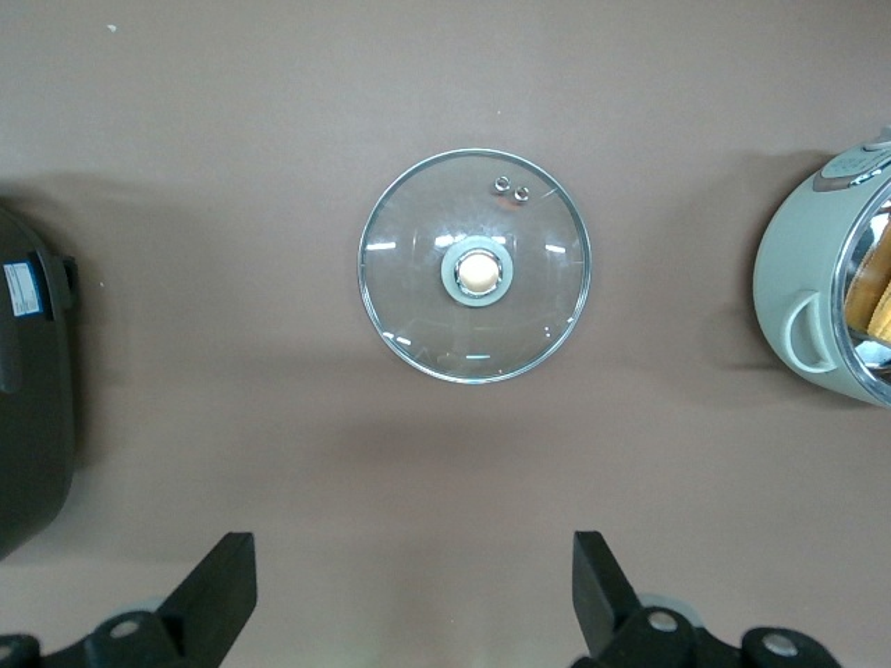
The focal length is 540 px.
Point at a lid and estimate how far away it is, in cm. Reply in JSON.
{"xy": [474, 266], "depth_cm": 50.7}
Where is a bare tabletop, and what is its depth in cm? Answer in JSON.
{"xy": [280, 113], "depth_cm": 52.6}
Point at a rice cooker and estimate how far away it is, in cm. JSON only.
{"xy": [35, 391], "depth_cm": 47.9}
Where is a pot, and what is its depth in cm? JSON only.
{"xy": [822, 298], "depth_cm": 44.9}
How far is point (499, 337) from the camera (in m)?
0.575
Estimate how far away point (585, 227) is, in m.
0.546
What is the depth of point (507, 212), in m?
0.549
